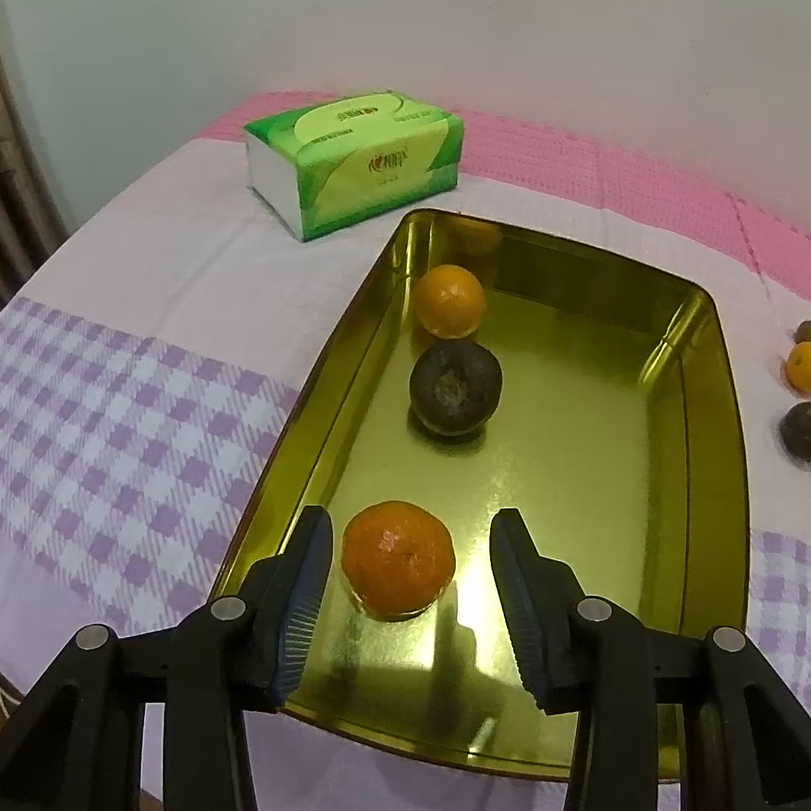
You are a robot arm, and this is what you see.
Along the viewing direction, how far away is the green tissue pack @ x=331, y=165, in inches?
Approximately 10.2 in.
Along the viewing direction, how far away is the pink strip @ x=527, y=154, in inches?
Approximately 15.2 in.
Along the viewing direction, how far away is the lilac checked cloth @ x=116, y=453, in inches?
Approximately 7.9 in.
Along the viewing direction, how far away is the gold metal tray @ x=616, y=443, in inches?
Approximately 8.4 in.
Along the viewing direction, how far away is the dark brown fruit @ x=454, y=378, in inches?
Approximately 7.8 in.
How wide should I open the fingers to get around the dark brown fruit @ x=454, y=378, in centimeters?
Around 4.0 cm across.
